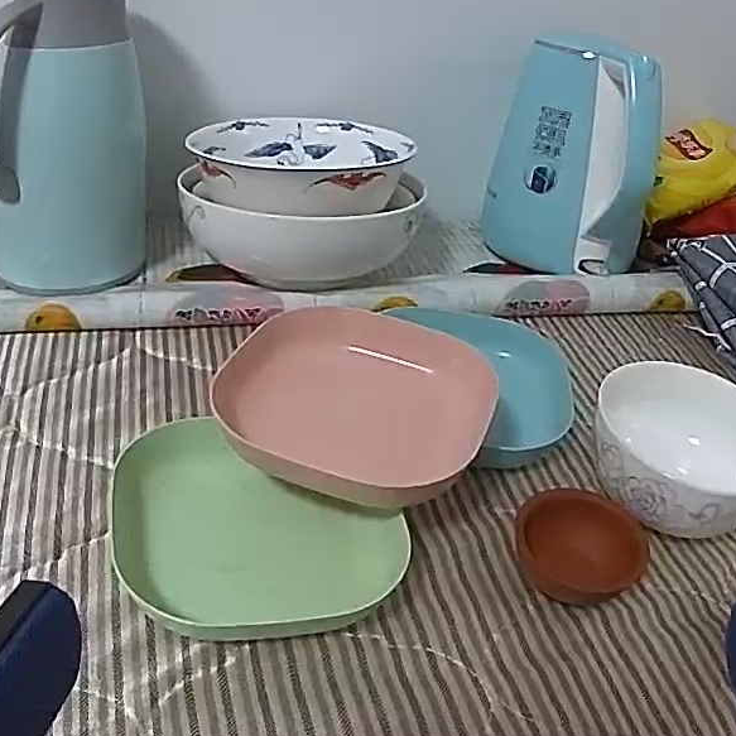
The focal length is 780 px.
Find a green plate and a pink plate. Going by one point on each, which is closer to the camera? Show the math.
Green plate: pixel (225, 552), depth ≈ 37.3 cm
Pink plate: pixel (351, 404), depth ≈ 43.4 cm
Compare the depths: 37.3 < 43.4
Closer: green plate
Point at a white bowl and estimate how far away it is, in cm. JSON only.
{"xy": [694, 456], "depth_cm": 46.2}
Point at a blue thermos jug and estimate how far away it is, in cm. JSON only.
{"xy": [63, 159], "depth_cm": 48.8}
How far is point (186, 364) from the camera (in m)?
0.501
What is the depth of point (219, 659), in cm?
32.4
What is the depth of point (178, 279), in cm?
58.8
